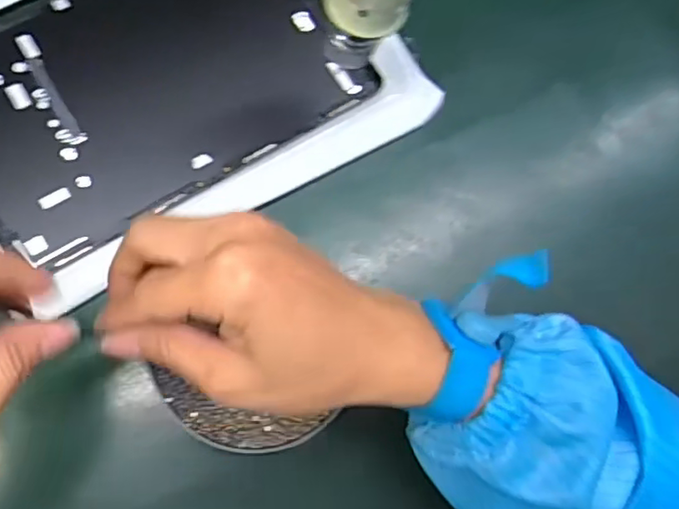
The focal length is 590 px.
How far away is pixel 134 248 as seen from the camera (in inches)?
8.75

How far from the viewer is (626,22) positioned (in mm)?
519

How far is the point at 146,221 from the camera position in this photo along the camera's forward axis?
0.725 feet

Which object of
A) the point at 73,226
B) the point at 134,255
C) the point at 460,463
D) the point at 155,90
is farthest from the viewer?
the point at 155,90

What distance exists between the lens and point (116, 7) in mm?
346

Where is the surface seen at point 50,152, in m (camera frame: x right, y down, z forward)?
(-0.166, -0.059, 0.313)

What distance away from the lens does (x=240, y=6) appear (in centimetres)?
36.7

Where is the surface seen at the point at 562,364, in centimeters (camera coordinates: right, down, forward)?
(8.3, 4.2, 24.1)

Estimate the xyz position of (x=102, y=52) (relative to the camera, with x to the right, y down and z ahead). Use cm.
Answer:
(-14.4, -12.3, 33.7)

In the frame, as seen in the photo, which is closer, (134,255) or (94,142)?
(134,255)

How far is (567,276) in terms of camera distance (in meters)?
0.58

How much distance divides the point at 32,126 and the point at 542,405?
0.29m

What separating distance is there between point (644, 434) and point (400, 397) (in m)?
0.10

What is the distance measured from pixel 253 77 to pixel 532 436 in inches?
9.86

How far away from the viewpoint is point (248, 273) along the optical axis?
196 mm

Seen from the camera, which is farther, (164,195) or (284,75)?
(284,75)

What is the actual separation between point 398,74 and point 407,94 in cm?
1.4

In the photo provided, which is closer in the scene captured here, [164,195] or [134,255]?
[134,255]

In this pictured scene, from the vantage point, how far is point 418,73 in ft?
1.24

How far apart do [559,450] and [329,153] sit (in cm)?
19.9

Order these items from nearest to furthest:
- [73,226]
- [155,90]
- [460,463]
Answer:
[460,463] → [73,226] → [155,90]

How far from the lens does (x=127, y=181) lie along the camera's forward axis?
32.0 cm

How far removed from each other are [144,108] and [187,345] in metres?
0.18
